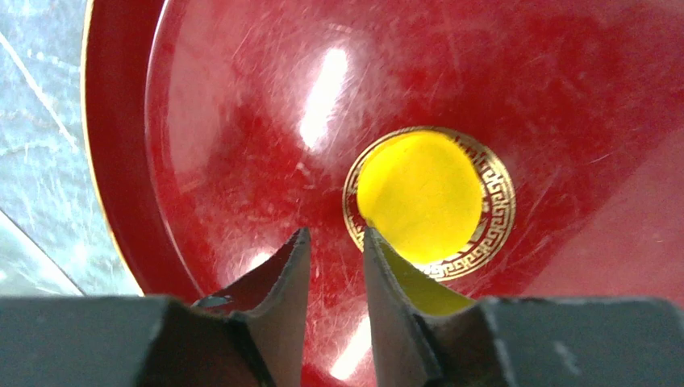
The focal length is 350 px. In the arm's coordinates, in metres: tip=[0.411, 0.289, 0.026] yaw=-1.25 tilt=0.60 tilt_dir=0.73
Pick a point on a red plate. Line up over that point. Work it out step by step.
Red plate: at (288, 81)
Going straight down, the gripper lands at: (345, 223)
Offset right in the picture ≈ -0.024 m
Offset up in the picture ≈ 0.063 m
Picture right, in the arm's axes = (cos(yaw), sin(yaw)) = (cos(-1.25), sin(-1.25)) = (0.315, -0.949)
Picture up, in the arm's axes = (-sin(yaw), cos(yaw)) = (0.949, 0.315)
Move = offset right × picture right + offset up × picture up = -0.024 × (0.315, -0.949) + 0.063 × (0.949, 0.315) = (0.052, 0.043) m
Goal = tip + move = (0.411, 0.289) + (0.052, 0.043) = (0.463, 0.332) m
Length of the move = √(0.052² + 0.043²) = 0.067 m
Lined up before moving (within 0.02 m)? 0.067 ≥ 0.02, so no
